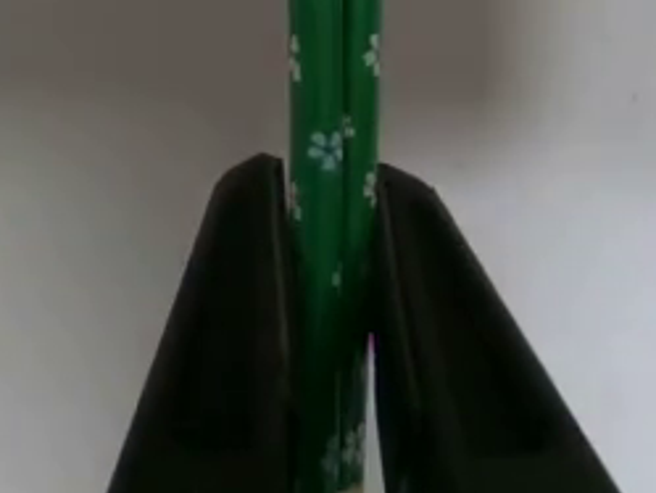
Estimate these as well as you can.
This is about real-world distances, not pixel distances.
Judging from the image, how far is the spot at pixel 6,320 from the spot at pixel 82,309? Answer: 0.6 in
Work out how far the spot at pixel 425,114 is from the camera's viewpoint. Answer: 6.7 in
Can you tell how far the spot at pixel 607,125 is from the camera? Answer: 6.8 in
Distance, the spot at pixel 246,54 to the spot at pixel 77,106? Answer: 1.4 in
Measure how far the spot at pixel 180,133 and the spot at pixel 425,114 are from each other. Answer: 1.9 in
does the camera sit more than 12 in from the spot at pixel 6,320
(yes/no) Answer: No
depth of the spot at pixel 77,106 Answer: 6.4 in
